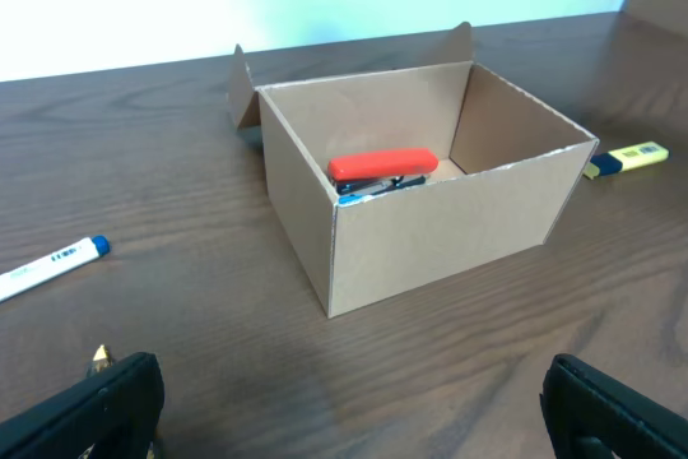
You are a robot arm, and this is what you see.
Across the image, toward the marker seen at [17, 281], which way does the cardboard box seen at [385, 244] need to go? Left or right?
left

Pretend the robot grabs the yellow highlighter seen at [628, 158] and brings it to the marker seen at [17, 281]. Does the gripper carry it left or right in the frame?
left

Up or down in the image: which way must the yellow highlighter seen at [628, 158] move to reach the marker seen at [17, 281]?
down

Ignoring left and right, is the yellow highlighter seen at [628, 158] up or down from the cardboard box seen at [385, 244] in the picture?
up

The cardboard box seen at [385, 244] is where the yellow highlighter seen at [628, 158] needs to go. Does it have to move closer to the camera or farther from the camera?
closer

